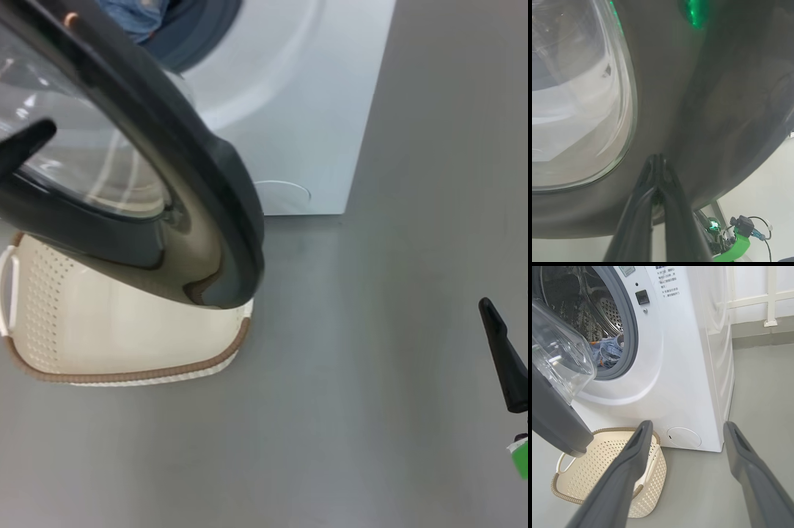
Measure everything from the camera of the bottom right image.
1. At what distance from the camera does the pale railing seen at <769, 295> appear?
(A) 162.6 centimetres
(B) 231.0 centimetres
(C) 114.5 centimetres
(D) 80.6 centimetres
(D) 80.6 centimetres
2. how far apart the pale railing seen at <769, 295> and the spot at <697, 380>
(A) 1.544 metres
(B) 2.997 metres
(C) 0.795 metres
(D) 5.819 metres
(C) 0.795 metres
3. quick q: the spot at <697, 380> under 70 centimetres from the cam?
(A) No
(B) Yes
(B) Yes
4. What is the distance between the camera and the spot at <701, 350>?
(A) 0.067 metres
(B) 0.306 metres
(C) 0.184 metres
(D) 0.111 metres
(B) 0.306 metres
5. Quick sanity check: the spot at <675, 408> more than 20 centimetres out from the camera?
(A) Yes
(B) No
(A) Yes
